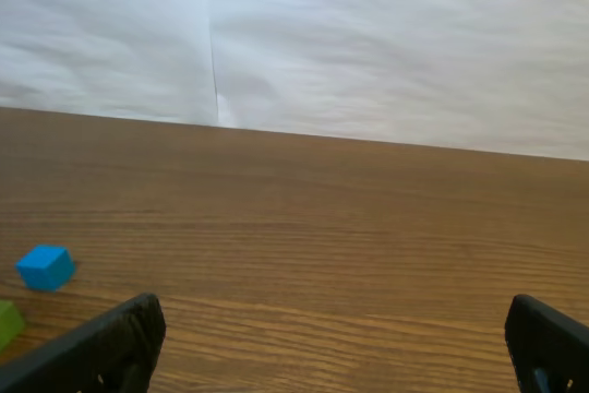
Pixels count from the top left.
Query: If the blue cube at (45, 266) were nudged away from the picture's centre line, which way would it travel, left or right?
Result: left
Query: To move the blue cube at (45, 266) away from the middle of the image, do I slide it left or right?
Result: left
